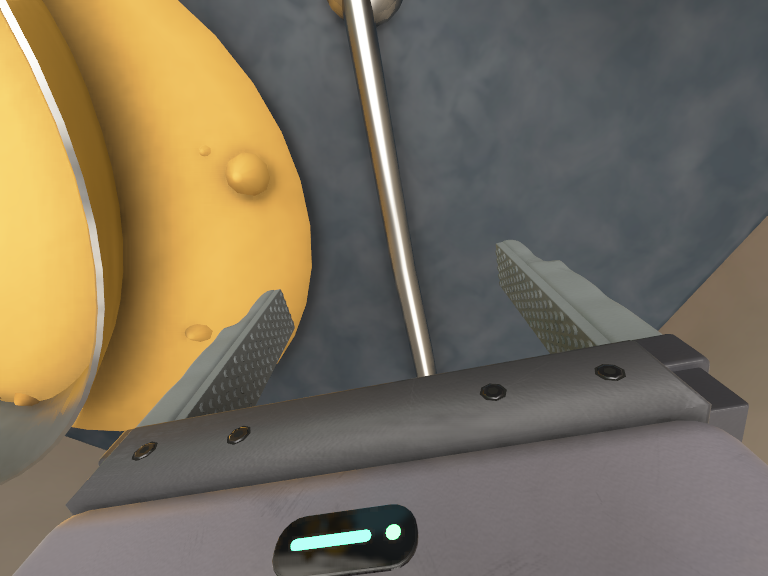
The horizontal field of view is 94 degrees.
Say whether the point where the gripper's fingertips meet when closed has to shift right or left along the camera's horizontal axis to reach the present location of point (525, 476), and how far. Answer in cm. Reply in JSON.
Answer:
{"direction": "right", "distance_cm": 1.6}

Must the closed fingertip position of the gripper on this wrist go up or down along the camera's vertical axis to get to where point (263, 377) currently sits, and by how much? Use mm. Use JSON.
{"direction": "down", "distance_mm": 38}

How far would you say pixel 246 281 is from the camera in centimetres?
26.1

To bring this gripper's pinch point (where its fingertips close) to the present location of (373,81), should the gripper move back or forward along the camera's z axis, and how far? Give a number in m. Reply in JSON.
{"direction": "forward", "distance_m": 0.052}

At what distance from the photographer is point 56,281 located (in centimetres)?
22.7

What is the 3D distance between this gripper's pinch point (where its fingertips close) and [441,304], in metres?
0.147

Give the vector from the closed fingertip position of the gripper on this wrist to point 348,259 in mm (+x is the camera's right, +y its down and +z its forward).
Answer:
(-34, -24, 123)

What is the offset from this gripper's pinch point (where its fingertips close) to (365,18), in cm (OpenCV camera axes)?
(-1.5, -17.0, 4.0)

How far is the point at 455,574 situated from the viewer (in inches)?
1.58

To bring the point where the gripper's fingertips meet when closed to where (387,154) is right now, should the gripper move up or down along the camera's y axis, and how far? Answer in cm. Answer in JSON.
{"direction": "up", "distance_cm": 9.5}

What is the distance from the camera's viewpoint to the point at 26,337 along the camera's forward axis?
24.6cm

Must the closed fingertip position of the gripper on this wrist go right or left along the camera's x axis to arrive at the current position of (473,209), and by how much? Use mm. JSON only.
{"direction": "right", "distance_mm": 70}

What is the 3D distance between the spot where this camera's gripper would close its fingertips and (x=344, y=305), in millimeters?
147

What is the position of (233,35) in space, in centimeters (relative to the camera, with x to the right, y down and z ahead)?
(-10.4, -17.4, 24.7)

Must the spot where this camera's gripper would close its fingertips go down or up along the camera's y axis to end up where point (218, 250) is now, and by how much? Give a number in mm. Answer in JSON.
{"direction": "up", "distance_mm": 25}

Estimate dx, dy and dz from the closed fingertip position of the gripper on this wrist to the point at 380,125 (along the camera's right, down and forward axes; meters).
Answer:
(-0.005, -0.112, 0.061)

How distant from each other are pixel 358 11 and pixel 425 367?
267 mm

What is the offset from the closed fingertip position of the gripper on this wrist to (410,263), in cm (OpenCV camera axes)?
(1.8, -1.9, 9.9)
